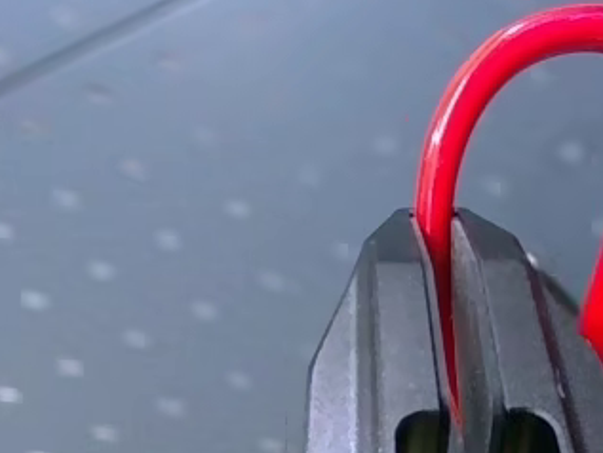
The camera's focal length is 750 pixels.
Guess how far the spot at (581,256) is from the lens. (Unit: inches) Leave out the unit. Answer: 8.3
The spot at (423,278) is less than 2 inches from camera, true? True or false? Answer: False.
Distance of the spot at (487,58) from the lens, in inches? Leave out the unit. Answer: 4.5
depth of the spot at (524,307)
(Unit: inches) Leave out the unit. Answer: 3.8
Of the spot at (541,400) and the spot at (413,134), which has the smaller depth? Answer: spot at (541,400)
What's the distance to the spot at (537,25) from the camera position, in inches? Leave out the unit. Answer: 4.5
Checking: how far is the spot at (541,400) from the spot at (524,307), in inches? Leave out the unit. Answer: 0.7
